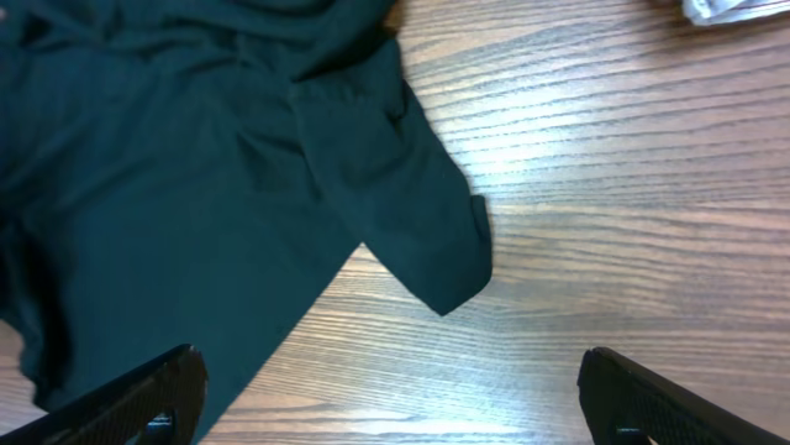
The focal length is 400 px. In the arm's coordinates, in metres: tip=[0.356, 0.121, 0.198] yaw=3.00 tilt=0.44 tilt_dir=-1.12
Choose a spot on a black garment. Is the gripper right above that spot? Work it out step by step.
Black garment: pixel (220, 147)
Going straight down, the gripper lands at: (464, 252)
Offset right in the image: about -0.209 m
Offset up in the image: about 0.081 m
Image right, in the arm's axes = (cos(yaw), sin(yaw)) = (cos(3.00), sin(3.00)) = (-0.990, 0.141)
Image up, in the arm's axes = (-sin(yaw), cos(yaw)) = (-0.141, -0.990)
Move = offset right * image right + offset up * image up = -0.209 * (-0.990, 0.141) + 0.081 * (-0.141, -0.990) = (0.195, -0.110) m
Target = tip + move = (0.356, 0.121) + (0.195, -0.110) = (0.551, 0.011) m
Distance to move = sqrt(0.195^2 + (-0.110)^2) = 0.224 m
Lined up (within 0.02 m)? 0.224 >= 0.02, so no
